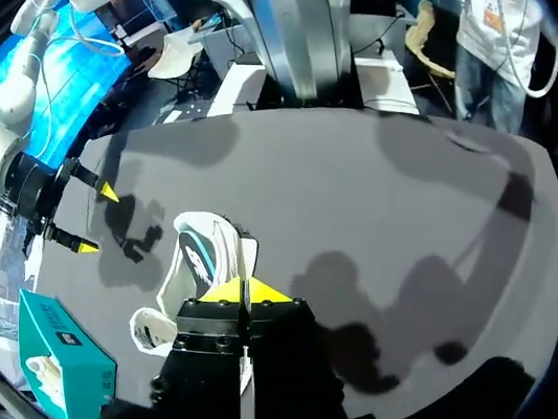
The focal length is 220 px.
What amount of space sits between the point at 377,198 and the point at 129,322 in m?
0.503

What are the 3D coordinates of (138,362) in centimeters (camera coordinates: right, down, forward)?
(-25.5, 30.2, 28.4)

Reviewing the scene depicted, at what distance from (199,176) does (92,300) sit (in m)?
0.408

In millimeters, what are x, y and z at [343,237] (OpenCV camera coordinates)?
(94, 40, 311)

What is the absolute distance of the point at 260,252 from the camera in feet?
1.087

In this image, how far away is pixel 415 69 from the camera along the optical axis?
1.212 meters

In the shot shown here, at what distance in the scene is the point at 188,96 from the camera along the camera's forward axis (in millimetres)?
1821

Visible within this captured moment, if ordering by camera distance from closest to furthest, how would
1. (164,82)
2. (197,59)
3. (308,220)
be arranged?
(308,220)
(197,59)
(164,82)

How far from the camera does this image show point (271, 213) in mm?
352

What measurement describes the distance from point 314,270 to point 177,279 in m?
0.186

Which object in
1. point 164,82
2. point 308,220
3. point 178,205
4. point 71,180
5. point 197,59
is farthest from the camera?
point 164,82

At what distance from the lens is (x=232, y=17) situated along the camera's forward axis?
77.9cm

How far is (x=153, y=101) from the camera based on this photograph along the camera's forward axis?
2.030 m

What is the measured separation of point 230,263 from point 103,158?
654mm

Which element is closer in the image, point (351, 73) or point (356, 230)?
point (356, 230)

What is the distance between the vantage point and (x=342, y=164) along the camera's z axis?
14.00 inches

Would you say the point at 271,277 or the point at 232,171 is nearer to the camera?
the point at 271,277

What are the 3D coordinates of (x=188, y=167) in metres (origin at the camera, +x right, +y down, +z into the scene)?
(-0.189, -0.089, 0.434)

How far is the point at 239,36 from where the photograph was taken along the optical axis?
83.3 cm

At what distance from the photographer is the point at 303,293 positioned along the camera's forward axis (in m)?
0.294

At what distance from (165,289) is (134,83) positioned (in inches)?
146.09

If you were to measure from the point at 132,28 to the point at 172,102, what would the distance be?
3429mm
